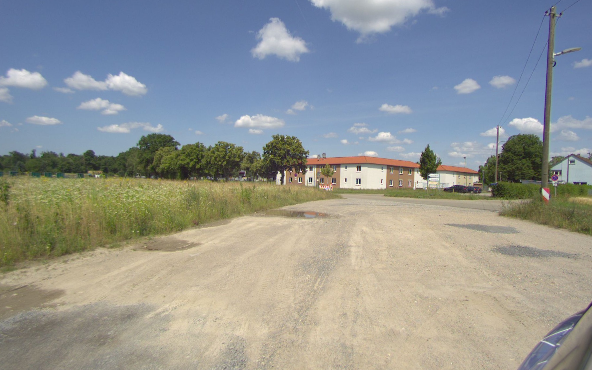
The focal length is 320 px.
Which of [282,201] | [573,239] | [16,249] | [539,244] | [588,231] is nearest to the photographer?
[16,249]

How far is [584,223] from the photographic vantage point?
10.3m

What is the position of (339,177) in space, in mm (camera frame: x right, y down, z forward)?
(10072, -1585, 74300)

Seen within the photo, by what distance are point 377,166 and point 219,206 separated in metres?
61.6

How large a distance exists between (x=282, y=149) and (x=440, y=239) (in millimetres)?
49406

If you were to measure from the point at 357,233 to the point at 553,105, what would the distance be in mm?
10552

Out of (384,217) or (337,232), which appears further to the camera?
(384,217)

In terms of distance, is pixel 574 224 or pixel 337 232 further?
pixel 574 224

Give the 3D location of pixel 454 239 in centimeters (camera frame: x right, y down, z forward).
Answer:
(402, 133, 830)

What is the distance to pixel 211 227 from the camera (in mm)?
10198

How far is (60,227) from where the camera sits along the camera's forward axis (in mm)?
6641

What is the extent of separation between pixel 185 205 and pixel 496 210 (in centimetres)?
1557

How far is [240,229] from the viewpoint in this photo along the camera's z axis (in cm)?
951

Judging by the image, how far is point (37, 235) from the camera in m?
6.12

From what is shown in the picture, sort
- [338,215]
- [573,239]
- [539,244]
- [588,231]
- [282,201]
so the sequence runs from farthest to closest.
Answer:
[282,201]
[338,215]
[588,231]
[573,239]
[539,244]

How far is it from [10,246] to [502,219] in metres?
15.0

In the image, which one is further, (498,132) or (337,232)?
(498,132)

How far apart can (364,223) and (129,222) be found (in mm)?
7509

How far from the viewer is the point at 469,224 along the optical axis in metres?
11.2

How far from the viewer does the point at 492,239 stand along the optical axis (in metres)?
8.41

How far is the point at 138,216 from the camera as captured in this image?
8840 mm

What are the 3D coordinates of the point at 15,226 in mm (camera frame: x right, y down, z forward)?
(-5068, 716, 5777)

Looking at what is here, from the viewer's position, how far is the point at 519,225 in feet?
36.8
